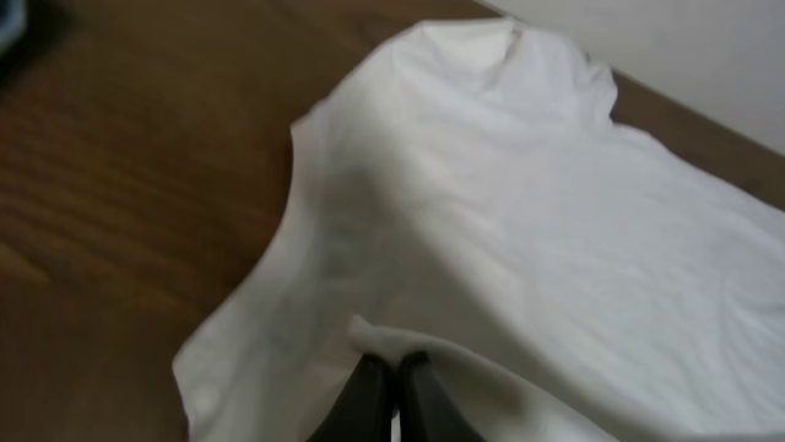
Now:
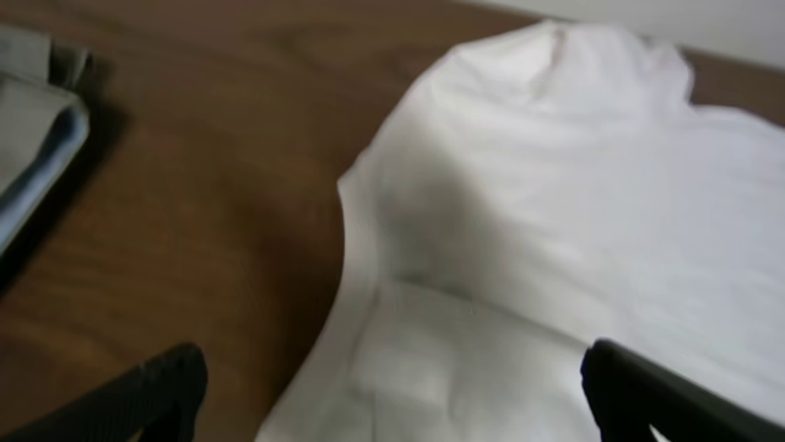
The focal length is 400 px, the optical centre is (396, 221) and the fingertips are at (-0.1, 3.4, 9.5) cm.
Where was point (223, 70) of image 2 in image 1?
out of view
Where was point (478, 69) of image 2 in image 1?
[440, 48]
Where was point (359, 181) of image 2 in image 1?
[313, 128]
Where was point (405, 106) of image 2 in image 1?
[366, 68]
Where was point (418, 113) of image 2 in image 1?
[378, 77]
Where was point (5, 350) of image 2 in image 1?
out of view
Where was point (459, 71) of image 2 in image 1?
[422, 46]
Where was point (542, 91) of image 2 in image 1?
[493, 81]
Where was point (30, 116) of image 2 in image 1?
out of view
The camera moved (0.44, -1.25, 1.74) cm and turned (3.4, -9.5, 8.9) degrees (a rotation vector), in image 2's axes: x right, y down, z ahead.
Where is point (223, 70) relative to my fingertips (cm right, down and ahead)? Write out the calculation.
In image 1: out of view, so can't triangulate
Estimated depth ≈ 28.5 cm
Right of the camera ≈ -12.4 cm
Down from the camera ≈ -10.9 cm
From the fingertips = (right, down, depth) − fingertips = (-12.4, -10.9, 28.5) − (-0.1, 3.4, 9.5) = (-12.3, -14.3, 19.0) cm
Between the fingers? no
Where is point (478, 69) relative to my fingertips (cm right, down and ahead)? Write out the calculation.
In image 1: (440, 48)
Lens distortion: small
Without the rotation = (440, 48) rotated by (-3.4, 9.5, -8.9) degrees = (481, 61)
Disparity in y = 61 − 69 = -8 px, too small to triangulate
Estimated depth ≈ 30.7 cm
Right of the camera ≈ 6.4 cm
Down from the camera ≈ -11.8 cm
From the fingertips = (right, down, depth) − fingertips = (6.4, -11.8, 30.7) − (-0.1, 3.4, 9.5) = (6.5, -15.2, 21.2) cm
Between the fingers? no
